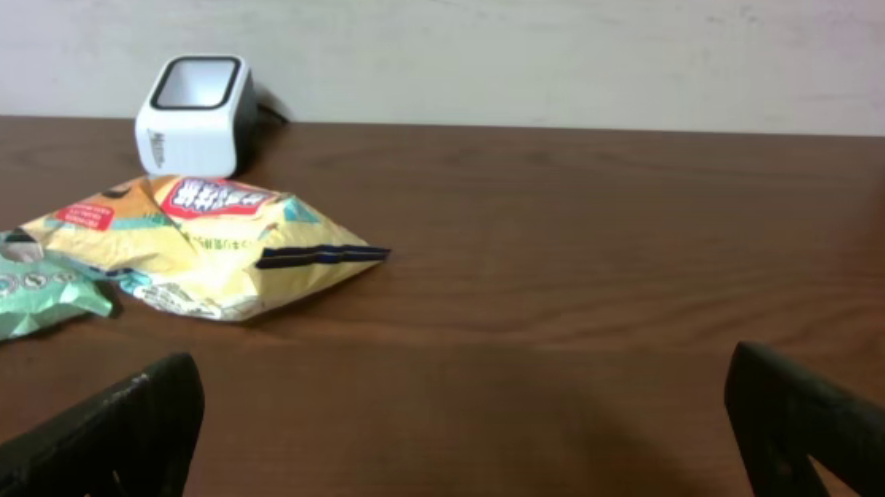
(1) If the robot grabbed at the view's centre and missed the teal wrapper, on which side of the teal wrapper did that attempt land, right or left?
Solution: right
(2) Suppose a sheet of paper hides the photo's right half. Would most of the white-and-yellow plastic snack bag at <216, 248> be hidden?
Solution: no
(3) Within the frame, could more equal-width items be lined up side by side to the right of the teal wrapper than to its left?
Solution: yes
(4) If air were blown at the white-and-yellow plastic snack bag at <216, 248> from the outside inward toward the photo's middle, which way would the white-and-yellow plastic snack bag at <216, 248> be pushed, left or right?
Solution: right
